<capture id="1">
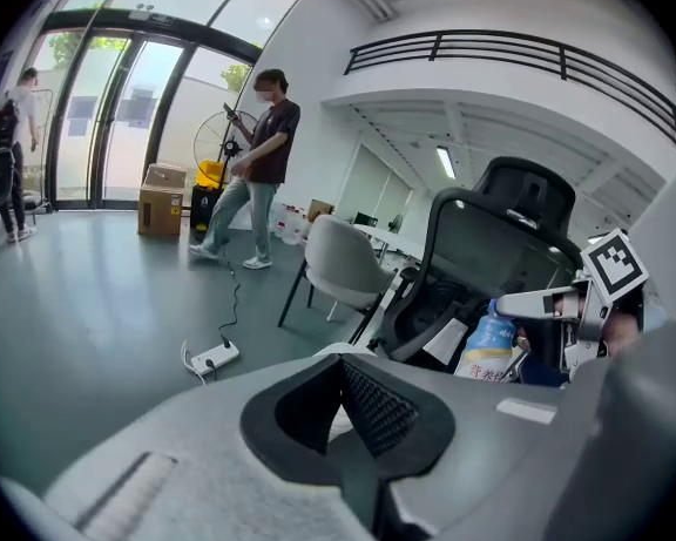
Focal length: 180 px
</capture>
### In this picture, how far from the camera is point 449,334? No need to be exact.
51cm

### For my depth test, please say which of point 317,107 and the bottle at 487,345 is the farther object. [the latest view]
point 317,107

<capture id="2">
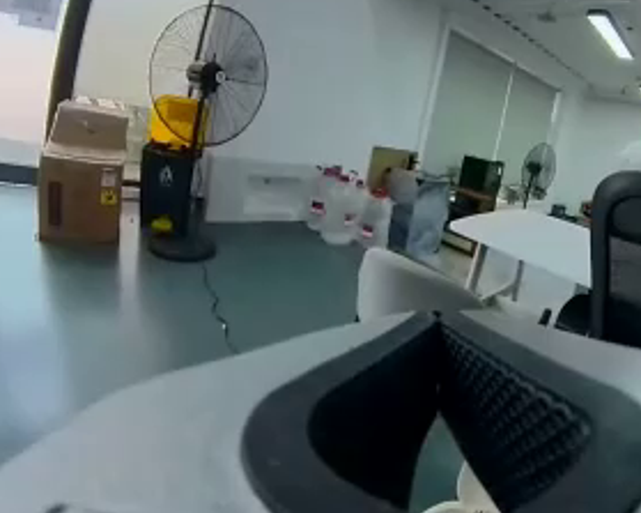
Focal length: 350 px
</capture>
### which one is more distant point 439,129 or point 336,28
point 439,129

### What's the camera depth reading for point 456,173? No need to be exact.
412cm

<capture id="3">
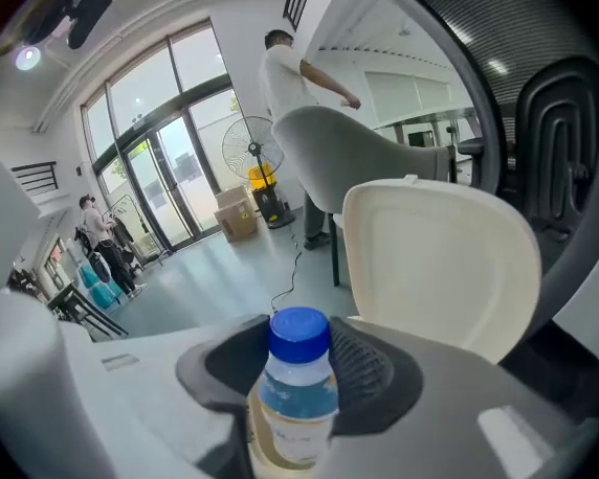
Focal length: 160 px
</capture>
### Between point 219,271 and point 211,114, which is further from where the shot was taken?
point 211,114

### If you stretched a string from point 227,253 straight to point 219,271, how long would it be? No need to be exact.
39cm

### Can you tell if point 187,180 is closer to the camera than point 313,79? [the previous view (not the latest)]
yes

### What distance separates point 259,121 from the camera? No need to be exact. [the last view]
203cm

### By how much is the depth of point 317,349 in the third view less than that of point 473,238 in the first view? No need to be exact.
38cm

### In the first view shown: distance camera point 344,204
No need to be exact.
393cm

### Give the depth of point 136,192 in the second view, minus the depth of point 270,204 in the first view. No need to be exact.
143cm

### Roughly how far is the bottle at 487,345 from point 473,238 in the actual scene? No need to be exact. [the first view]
42cm

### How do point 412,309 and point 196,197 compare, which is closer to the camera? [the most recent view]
point 412,309

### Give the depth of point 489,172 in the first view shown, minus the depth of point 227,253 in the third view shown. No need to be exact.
-146cm

